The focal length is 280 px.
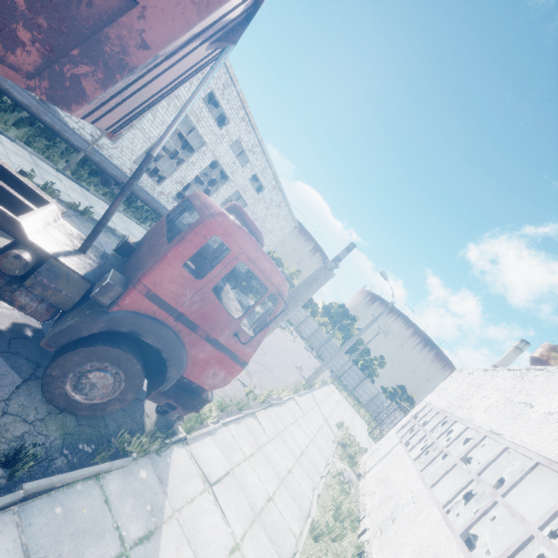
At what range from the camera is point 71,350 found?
3.76 meters

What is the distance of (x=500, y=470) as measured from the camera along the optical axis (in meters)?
14.7

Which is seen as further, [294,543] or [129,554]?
[294,543]

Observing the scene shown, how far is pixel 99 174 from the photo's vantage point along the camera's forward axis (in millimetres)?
16016

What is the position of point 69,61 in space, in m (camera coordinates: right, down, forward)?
(-1.94, -2.02, 2.59)

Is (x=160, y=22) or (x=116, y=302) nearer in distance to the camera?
(x=160, y=22)

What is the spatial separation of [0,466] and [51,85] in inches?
156

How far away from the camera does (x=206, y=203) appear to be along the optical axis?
4.54 meters

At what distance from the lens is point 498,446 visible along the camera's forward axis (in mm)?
15047

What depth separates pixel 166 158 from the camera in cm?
3762

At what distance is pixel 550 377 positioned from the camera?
8.00 m

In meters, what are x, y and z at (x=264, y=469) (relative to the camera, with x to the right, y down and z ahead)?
(-0.38, 5.03, 7.37)

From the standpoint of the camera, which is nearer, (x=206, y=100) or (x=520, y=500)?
(x=520, y=500)

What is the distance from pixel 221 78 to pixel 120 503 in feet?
76.8

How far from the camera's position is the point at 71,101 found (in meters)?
2.70

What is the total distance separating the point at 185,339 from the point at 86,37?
3.56 m

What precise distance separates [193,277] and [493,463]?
8587 millimetres

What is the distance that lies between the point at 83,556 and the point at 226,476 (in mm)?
3268

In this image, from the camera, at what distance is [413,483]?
29.6ft

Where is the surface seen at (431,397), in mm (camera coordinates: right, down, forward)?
(8712, 6765, 15977)

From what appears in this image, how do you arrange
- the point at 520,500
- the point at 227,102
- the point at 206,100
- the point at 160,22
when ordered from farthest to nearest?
the point at 206,100 → the point at 227,102 → the point at 520,500 → the point at 160,22

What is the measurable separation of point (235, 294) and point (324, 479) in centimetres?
1779

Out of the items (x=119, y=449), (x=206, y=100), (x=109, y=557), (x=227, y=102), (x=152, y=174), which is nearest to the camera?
(x=109, y=557)
